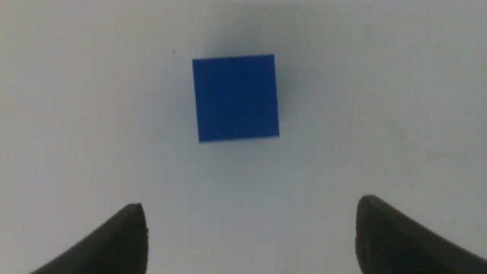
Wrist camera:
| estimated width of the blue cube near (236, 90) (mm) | 49 |
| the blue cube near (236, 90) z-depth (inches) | 8.2 |
